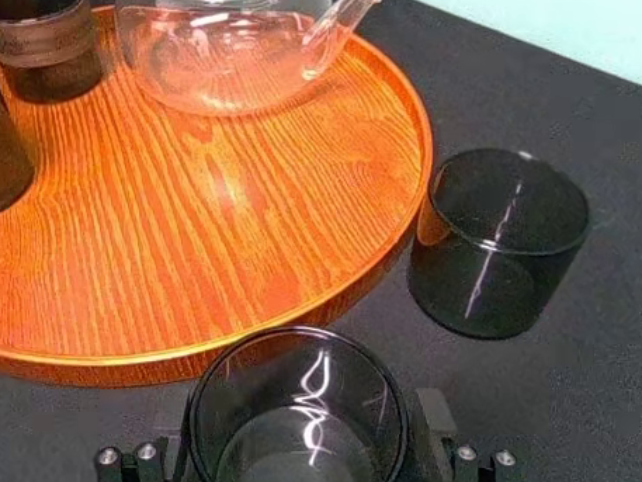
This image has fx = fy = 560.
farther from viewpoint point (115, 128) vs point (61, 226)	Point (115, 128).
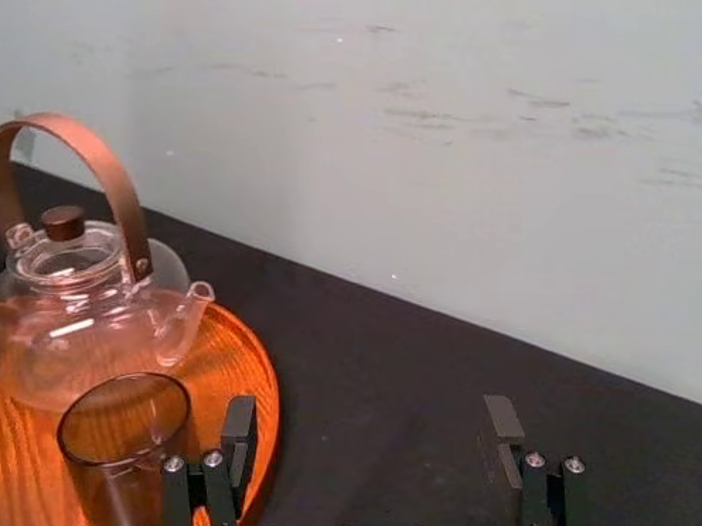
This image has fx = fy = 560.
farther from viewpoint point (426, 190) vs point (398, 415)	Point (426, 190).
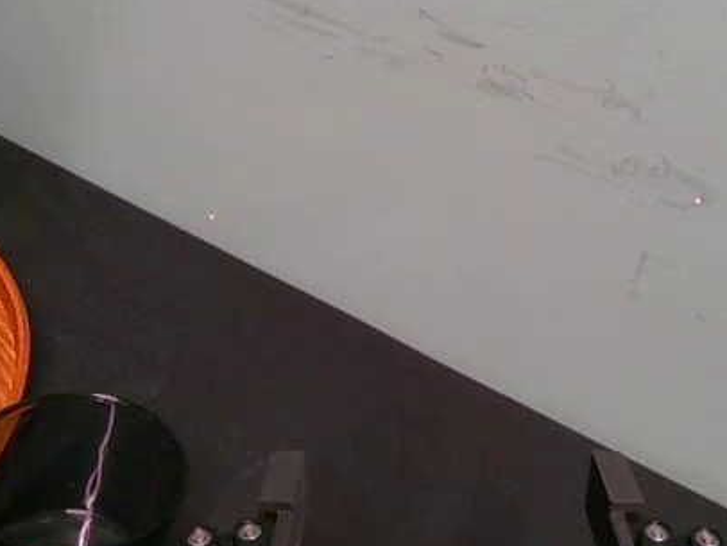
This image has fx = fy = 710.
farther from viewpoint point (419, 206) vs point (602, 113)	Point (419, 206).
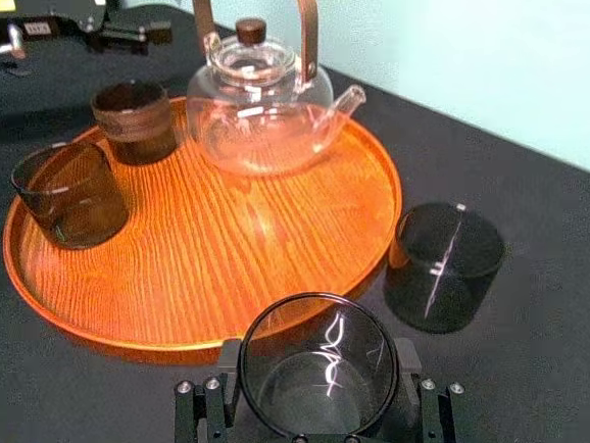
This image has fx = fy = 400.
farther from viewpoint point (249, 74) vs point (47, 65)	Point (47, 65).
